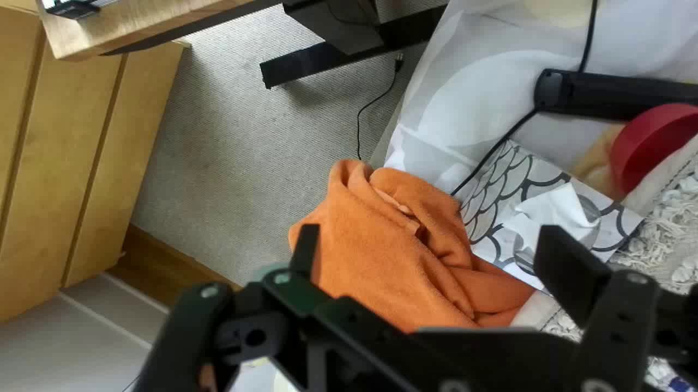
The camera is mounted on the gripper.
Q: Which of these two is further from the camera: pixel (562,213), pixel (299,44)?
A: Pixel (299,44), it's more distant.
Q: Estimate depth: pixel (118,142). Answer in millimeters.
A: Roughly 1183 mm from the viewpoint.
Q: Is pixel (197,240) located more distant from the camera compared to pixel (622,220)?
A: yes
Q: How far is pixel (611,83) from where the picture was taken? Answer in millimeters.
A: I'd estimate 452 mm.
